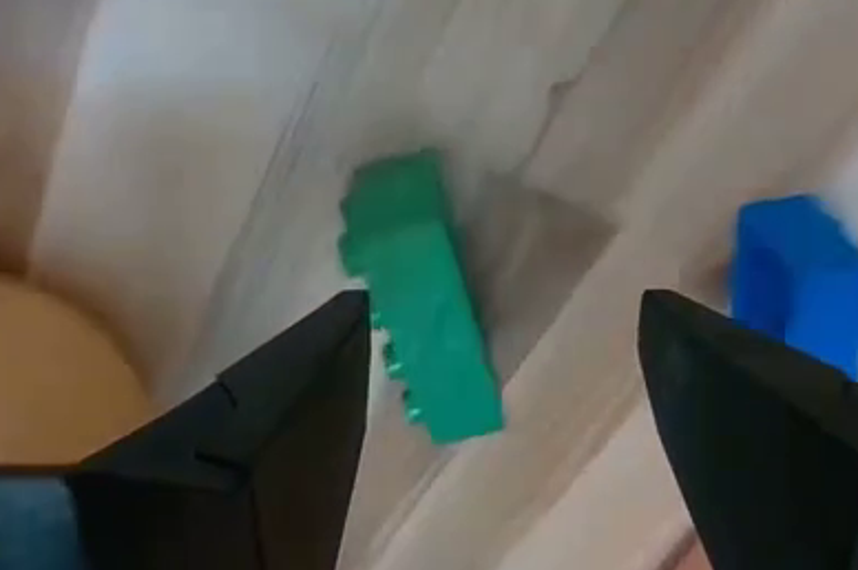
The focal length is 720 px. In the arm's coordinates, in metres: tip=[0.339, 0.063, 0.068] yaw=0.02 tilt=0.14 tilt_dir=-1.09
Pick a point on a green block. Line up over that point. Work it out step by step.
Green block: at (419, 325)
Going straight down, the gripper lands at: (465, 161)
Error right in the picture ≈ -0.012 m
Error up in the picture ≈ -0.026 m
Picture right, in the arm's axes = (cos(yaw), sin(yaw)) = (cos(0.02), sin(0.02)) = (1.000, 0.020)
Picture up, in the arm's axes = (-sin(yaw), cos(yaw)) = (-0.020, 1.000)
Move = error right * picture right + error up * picture up = -0.012 * (1.000, 0.020) + (-0.026) * (-0.020, 1.000) = (-0.011, -0.026) m
Goal = tip + move = (0.339, 0.063) + (-0.011, -0.026) = (0.328, 0.037) m
Length of the move = sqrt((-0.011)^2 + (-0.026)^2) = 0.028 m
Lined up before the move (within 0.02 m)? 0.028 >= 0.02, so no
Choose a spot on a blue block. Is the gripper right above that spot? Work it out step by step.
Blue block: at (803, 279)
Going straight down, the gripper lands at: (465, 161)
Error right in the picture ≈ 0.072 m
Error up in the picture ≈ -0.018 m
Picture right, in the arm's axes = (cos(yaw), sin(yaw)) = (cos(0.02), sin(0.02)) = (1.000, 0.020)
Picture up, in the arm's axes = (-sin(yaw), cos(yaw)) = (-0.020, 1.000)
Move = error right * picture right + error up * picture up = 0.072 * (1.000, 0.020) + (-0.018) * (-0.020, 1.000) = (0.072, -0.017) m
Goal = tip + move = (0.339, 0.063) + (0.072, -0.017) = (0.411, 0.046) m
Length of the move = sqrt(0.072^2 + (-0.017)^2) = 0.074 m
Lined up (within 0.02 m)? 0.074 >= 0.02, so no
